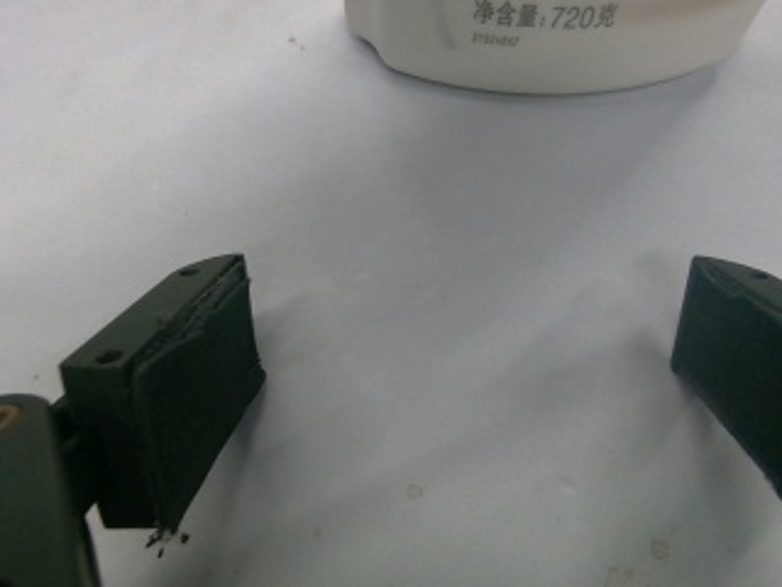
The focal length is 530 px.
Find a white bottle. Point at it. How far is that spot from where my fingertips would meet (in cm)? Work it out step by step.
Where the fingertips would meet: pixel (480, 303), depth ~ 11.2 cm
White bottle: pixel (499, 45), depth ~ 11.4 cm
Ahead = object depth - fingertip depth = 11.4 - 11.2 = 0.2 cm
Right of the fingertips ~ 0.5 cm
Down from the fingertips ~ -5.6 cm
Straight-line distance = sqrt(ahead**2 + right**2 + down**2) = sqrt(0.2**2 + 0.5**2 + (-5.6)**2) = 5.6 cm
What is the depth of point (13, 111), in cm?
12.5
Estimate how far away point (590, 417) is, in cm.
10.0
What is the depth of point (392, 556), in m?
0.09
